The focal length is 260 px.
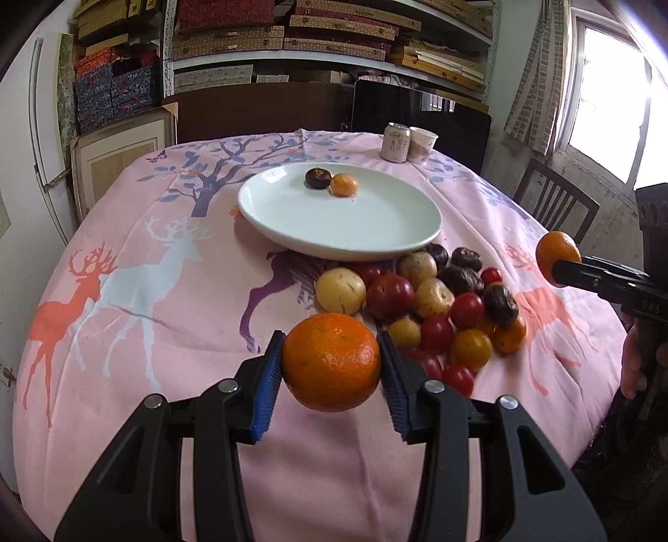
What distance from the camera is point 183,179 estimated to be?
0.397 meters

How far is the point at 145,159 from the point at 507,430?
0.758 meters

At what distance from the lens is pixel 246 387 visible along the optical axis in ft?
0.250

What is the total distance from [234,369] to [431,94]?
1514 mm

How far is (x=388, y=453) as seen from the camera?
5.38 inches

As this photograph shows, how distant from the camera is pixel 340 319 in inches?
4.31

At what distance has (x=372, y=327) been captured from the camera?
215mm

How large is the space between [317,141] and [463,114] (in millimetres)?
1190

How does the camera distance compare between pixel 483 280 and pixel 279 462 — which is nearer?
pixel 279 462

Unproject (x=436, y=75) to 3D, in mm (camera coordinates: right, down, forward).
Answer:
(600, -1131, 1034)

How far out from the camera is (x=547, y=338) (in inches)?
8.24

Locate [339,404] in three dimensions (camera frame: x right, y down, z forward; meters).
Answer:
(0.004, 0.050, 0.091)

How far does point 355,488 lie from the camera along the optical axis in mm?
115

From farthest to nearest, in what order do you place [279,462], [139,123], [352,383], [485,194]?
[139,123] > [485,194] > [279,462] > [352,383]

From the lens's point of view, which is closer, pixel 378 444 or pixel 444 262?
pixel 378 444

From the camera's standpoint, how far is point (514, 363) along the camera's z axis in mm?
186

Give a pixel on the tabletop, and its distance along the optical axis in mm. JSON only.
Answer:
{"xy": [125, 355], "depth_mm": 152}

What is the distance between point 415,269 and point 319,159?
0.372 meters

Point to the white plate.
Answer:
[292,225]
